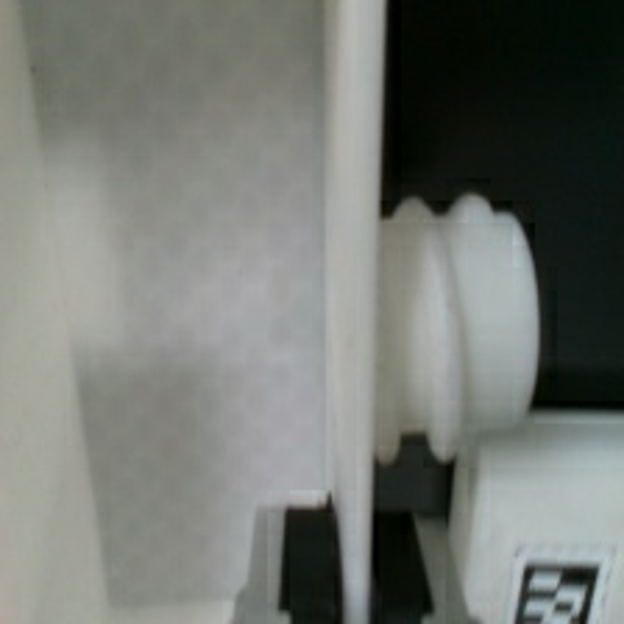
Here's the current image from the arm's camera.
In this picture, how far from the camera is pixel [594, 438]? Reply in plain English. Roughly 12.2 cm from the viewpoint.
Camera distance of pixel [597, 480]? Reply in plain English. Maybe 12.1 cm.
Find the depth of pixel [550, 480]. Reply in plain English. I'd say 12.1 cm.
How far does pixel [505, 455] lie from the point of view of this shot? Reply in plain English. Approximately 11.9 cm.
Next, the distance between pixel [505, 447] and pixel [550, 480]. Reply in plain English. Just about 1.4 cm.
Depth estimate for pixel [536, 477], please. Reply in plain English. I'd say 12.0 cm.
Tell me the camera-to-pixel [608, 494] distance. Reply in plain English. 12.2 cm or so.
